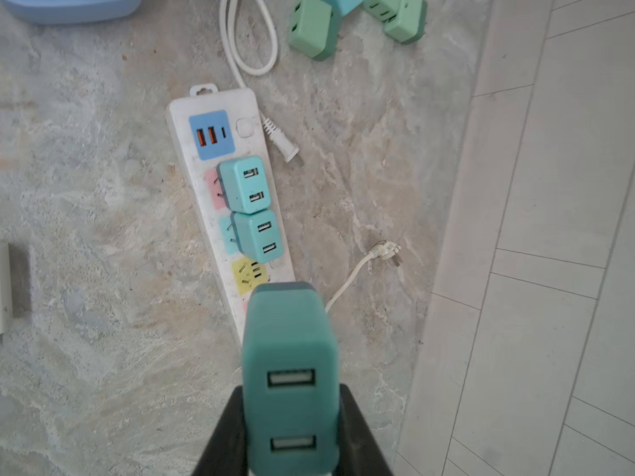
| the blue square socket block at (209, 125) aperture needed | 3 cm. |
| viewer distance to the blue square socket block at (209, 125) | 26 cm. |
